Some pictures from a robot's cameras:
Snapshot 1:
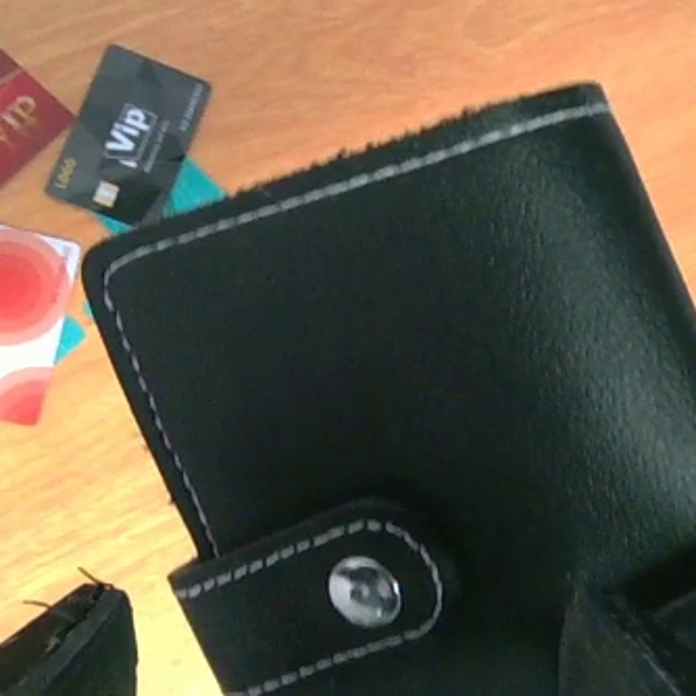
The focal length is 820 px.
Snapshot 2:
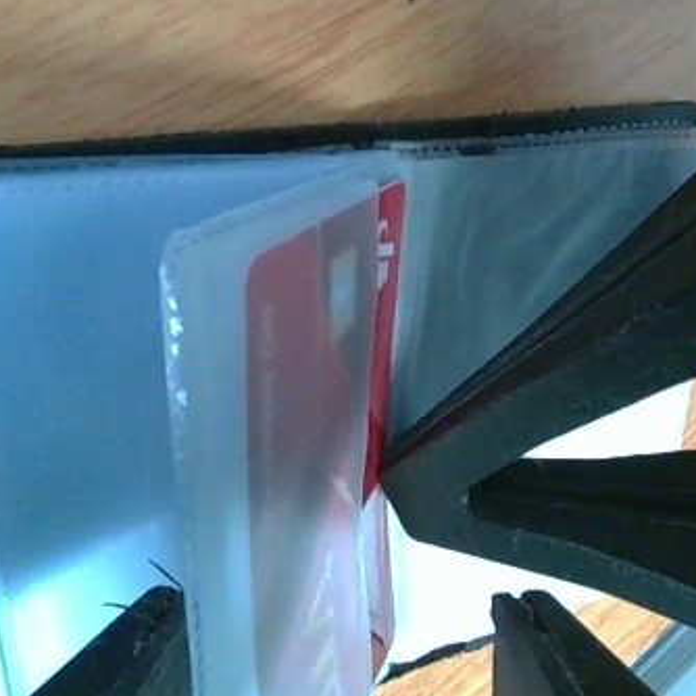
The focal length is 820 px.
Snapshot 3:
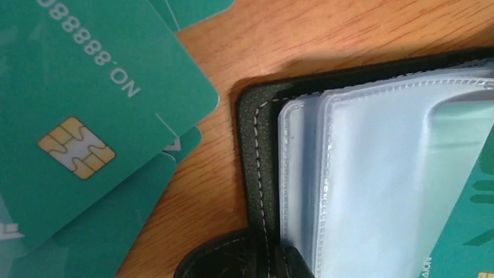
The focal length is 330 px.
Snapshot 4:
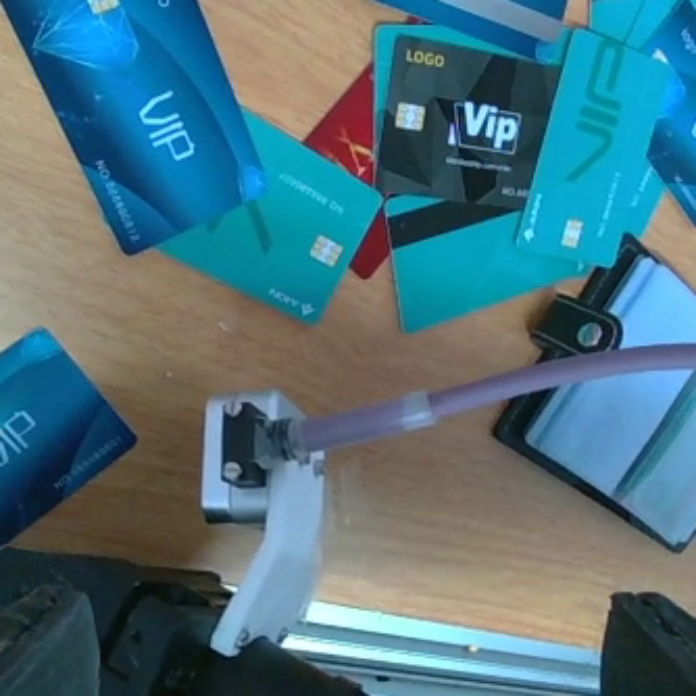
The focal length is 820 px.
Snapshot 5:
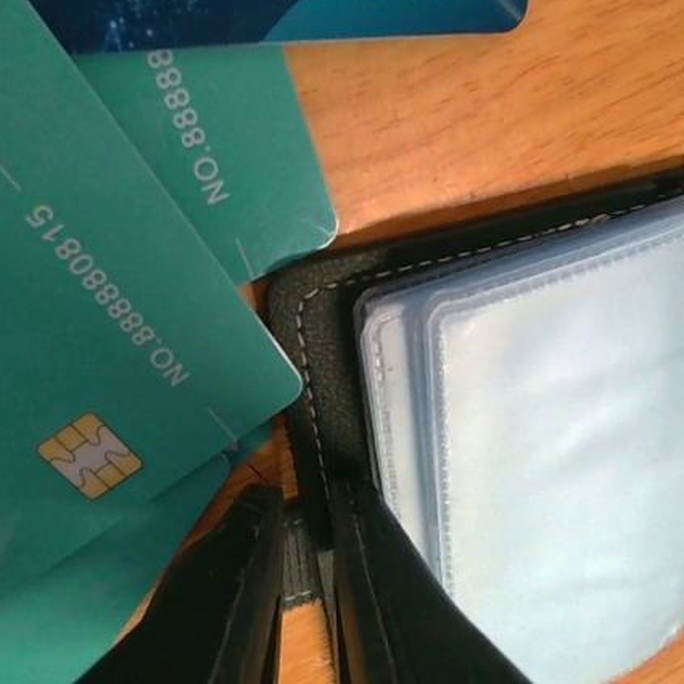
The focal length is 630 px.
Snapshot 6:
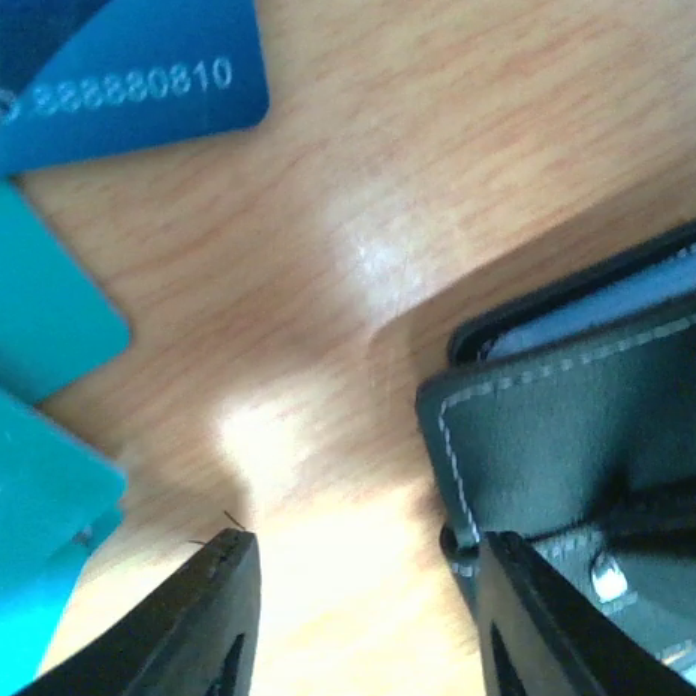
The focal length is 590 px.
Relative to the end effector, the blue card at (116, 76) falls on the left.
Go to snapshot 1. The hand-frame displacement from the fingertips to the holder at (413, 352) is 0.3 in right, 1.2 in up and 0.5 in forward.
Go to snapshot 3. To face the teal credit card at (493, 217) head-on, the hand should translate 2.6 in right and 0.5 in up.
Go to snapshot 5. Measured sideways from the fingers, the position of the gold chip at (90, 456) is 1.1 in left.
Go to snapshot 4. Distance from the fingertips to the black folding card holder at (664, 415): 12.6 in.
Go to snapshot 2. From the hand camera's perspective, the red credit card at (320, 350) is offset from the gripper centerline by 1.1 in up.
